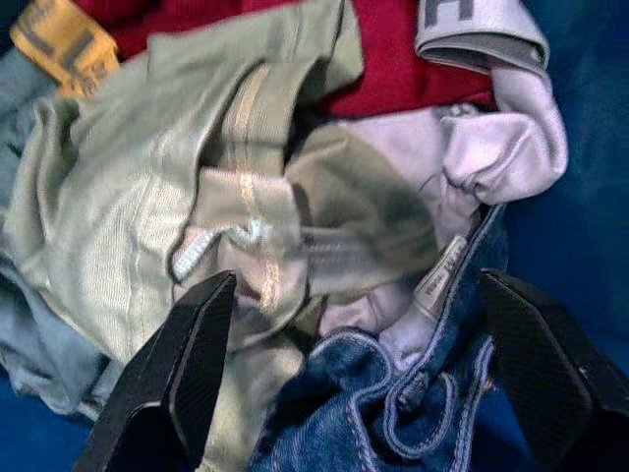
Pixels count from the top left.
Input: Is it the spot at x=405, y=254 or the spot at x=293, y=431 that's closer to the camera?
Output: spot at x=293, y=431
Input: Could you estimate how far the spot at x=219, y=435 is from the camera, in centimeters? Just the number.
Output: 12.1
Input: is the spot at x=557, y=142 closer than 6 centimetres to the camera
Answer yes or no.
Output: no
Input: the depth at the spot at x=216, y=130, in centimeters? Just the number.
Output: 12.6
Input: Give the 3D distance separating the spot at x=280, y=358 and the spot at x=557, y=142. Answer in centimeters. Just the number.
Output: 12.2
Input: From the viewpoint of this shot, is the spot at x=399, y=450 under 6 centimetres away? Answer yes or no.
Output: no
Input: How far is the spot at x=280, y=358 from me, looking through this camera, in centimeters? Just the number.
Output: 12.4
